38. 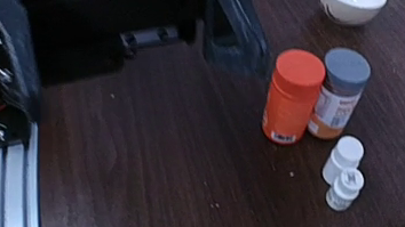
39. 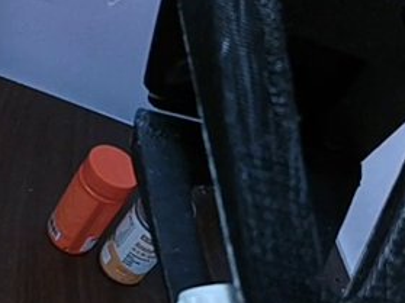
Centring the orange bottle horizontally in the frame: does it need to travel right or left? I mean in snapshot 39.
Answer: right
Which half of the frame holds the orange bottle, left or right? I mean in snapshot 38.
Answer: right
